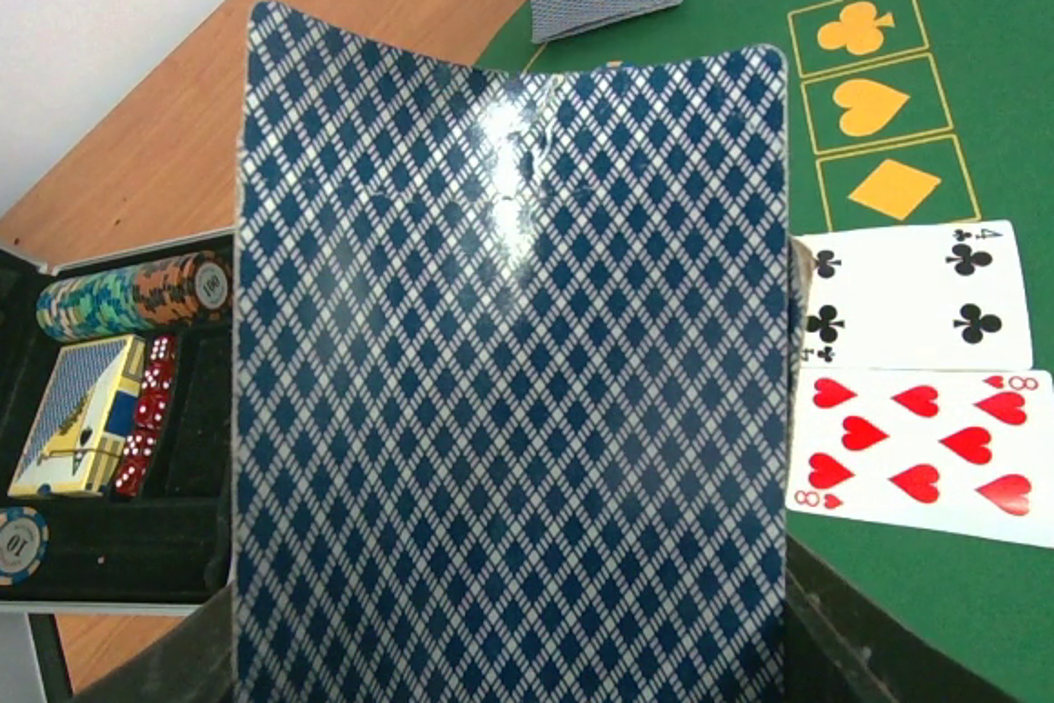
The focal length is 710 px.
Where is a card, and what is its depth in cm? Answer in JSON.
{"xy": [940, 451], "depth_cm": 24.5}
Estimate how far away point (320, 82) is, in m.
0.069
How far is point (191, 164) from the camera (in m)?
0.508
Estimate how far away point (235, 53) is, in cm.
54.5
